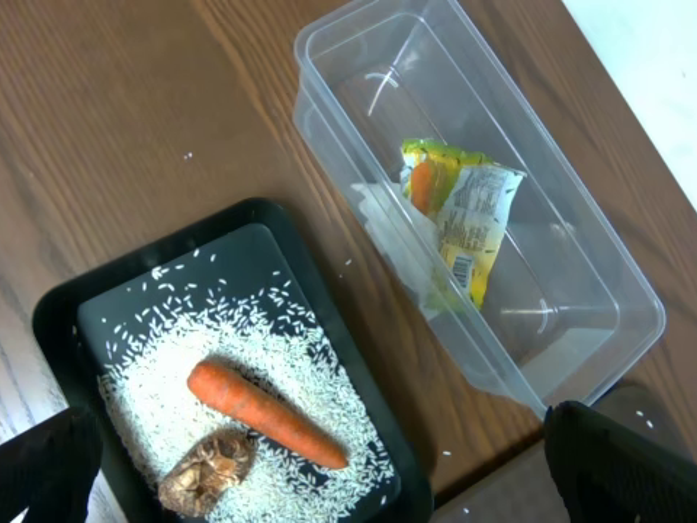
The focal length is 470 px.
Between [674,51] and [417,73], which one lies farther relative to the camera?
[674,51]

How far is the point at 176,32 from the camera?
15.43 inches

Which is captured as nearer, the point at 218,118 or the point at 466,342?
the point at 466,342

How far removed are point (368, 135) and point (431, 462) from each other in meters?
0.286

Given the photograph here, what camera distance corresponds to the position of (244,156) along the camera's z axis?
39.1 cm

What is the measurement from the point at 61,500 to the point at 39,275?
12.29 inches

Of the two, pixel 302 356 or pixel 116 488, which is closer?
pixel 116 488

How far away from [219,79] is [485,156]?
9.07 inches

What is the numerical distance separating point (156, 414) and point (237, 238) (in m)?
0.145

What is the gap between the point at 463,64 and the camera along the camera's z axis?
0.376 m

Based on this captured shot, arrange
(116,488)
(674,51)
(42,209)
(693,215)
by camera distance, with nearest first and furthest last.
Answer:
(116,488) < (42,209) < (674,51) < (693,215)

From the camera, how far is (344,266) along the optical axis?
39.8cm

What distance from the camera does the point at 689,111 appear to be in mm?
468

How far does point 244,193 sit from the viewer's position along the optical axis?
1.264 feet

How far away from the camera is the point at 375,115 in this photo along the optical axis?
0.431 meters

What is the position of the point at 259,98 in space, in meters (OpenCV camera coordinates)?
(-0.077, -0.141, 0.402)

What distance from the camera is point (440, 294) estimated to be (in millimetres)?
344

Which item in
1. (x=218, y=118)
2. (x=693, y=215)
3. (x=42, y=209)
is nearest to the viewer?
(x=42, y=209)

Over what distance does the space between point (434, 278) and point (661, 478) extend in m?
0.272

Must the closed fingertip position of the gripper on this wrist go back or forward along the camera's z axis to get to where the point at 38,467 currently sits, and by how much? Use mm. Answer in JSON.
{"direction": "back", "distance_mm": 22}

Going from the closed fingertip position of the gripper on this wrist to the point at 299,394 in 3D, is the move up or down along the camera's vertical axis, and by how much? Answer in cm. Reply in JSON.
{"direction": "down", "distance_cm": 7.0}

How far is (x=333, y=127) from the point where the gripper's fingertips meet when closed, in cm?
26.5

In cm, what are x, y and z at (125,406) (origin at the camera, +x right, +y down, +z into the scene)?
(-16.2, 10.5, 33.2)

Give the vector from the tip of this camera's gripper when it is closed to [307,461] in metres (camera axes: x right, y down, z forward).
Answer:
(-0.026, 0.120, 0.265)

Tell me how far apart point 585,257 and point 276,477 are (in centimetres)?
29.5

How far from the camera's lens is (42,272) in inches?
13.20

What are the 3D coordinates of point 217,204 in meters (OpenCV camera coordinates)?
(-0.107, -0.047, 0.378)
